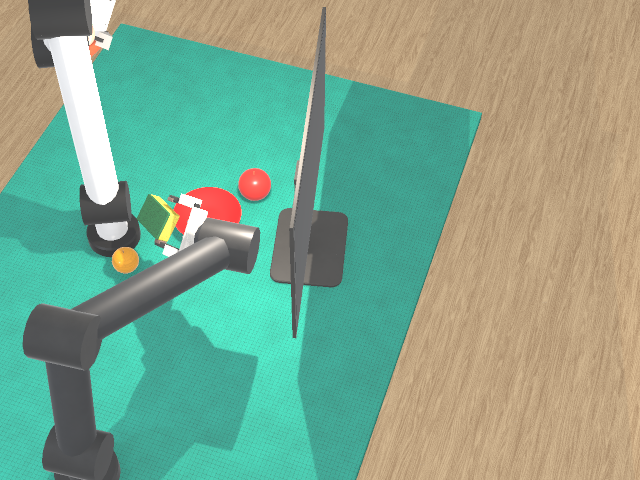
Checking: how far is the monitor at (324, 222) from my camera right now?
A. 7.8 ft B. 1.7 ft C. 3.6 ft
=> A
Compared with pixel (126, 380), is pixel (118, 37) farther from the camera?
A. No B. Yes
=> B
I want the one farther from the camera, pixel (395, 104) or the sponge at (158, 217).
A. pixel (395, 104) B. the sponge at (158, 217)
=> A
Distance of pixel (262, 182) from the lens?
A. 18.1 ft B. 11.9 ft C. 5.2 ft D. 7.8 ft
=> D
